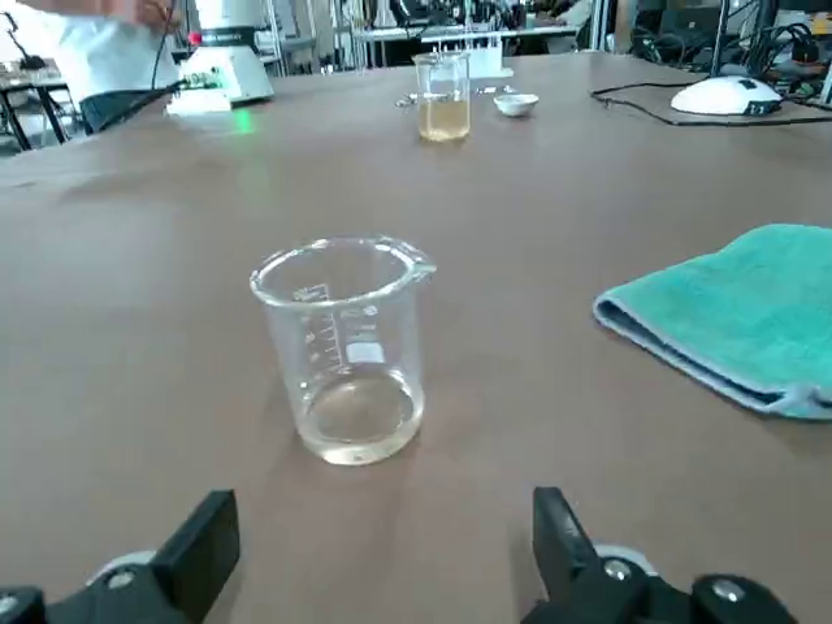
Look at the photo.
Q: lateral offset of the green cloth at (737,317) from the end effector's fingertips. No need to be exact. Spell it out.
Sixteen centimetres to the right.
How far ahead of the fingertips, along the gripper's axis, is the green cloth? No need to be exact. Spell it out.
Nine centimetres.
